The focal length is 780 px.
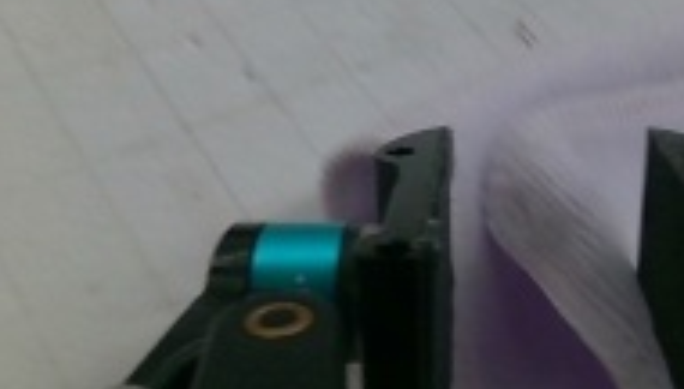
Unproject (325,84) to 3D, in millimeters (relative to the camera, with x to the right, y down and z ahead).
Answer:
(-3, -25, 178)

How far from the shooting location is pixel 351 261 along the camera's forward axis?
80 mm

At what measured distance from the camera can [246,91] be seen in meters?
0.173

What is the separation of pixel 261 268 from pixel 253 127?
8.9 cm

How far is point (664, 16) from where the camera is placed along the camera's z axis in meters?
0.213

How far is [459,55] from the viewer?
19.2cm

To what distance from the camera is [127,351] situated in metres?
0.135

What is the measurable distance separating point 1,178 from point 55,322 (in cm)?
3.1

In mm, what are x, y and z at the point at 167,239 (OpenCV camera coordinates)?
(-31, 8, 148)

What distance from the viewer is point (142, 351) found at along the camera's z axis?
0.135 meters

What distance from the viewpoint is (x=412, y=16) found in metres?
0.197

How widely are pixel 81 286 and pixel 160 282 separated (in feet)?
0.041

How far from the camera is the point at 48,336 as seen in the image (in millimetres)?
135

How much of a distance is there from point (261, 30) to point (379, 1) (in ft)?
0.109

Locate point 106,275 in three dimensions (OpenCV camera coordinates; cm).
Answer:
(-3.9, 1.4, 14.2)

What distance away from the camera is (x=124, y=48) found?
0.174 m

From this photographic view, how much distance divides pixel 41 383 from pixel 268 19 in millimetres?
94
